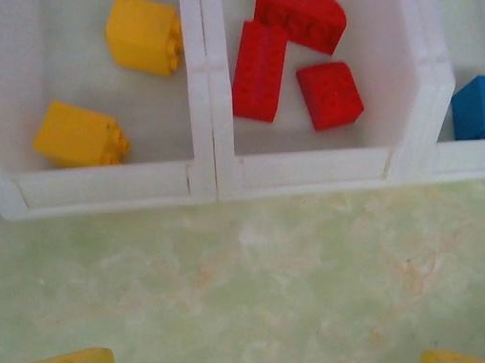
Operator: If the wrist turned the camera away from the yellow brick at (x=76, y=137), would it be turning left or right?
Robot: right
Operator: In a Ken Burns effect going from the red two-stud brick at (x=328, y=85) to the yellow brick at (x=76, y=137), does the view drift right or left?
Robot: left
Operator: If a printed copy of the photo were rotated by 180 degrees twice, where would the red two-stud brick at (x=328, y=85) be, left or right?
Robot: right
